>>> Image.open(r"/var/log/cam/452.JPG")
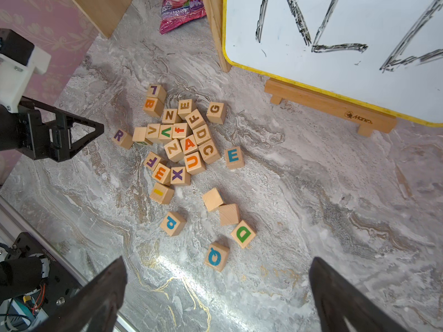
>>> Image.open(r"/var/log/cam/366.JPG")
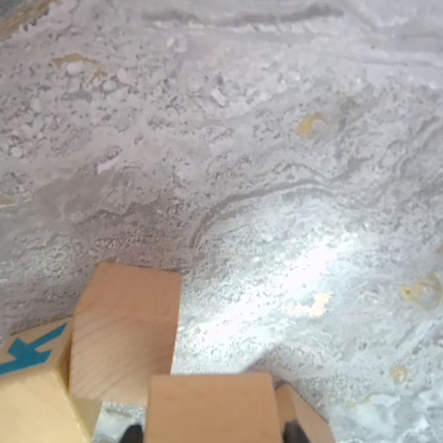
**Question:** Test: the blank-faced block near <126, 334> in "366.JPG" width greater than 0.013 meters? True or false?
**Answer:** true

